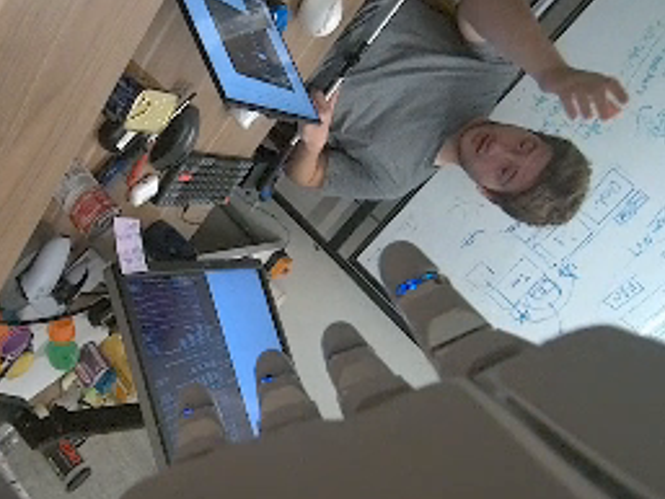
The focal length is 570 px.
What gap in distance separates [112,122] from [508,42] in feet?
3.126

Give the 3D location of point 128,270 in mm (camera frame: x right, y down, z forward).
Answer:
(-300, 27, 801)

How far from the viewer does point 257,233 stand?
232.1cm

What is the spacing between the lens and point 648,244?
1879 millimetres

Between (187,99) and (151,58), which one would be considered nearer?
(151,58)

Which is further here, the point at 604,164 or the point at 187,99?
the point at 604,164

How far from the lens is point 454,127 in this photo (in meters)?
1.656

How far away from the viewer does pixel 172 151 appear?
94.8cm

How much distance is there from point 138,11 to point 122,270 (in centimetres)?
38.1

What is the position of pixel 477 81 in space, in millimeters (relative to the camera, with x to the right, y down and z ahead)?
(323, -378, 1611)

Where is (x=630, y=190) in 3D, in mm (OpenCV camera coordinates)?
(748, -141, 1877)

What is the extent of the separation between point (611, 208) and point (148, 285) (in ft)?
4.751

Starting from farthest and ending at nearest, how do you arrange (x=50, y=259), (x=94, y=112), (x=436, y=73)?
(x=436, y=73), (x=50, y=259), (x=94, y=112)

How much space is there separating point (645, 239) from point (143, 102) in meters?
1.573

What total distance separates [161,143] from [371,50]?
0.721 meters

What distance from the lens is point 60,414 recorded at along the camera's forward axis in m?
0.974

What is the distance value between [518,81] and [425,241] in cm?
49.1

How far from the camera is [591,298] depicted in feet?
6.302

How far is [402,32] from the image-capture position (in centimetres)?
154.2

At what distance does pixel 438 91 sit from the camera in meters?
1.602

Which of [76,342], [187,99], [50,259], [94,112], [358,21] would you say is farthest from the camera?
[358,21]

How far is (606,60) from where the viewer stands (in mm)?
1870

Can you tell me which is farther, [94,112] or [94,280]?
[94,280]
